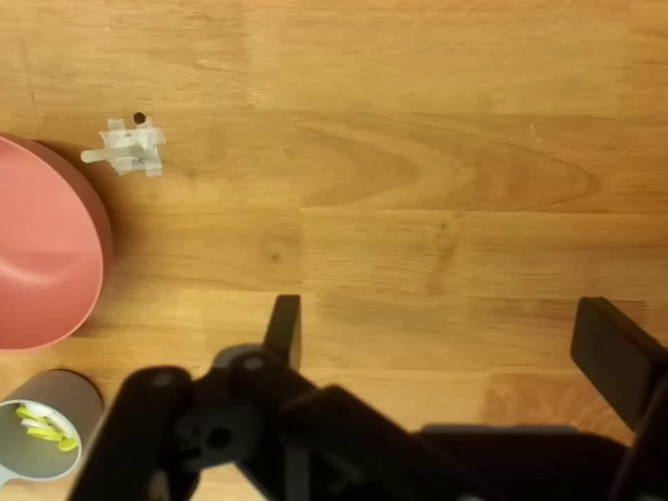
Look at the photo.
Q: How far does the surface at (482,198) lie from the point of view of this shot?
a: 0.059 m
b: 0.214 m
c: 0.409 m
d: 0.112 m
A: c
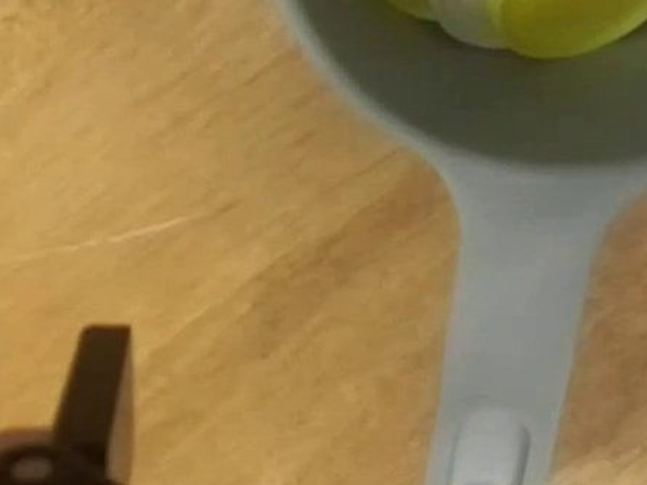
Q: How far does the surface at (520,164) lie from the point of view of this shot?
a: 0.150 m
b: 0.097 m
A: a
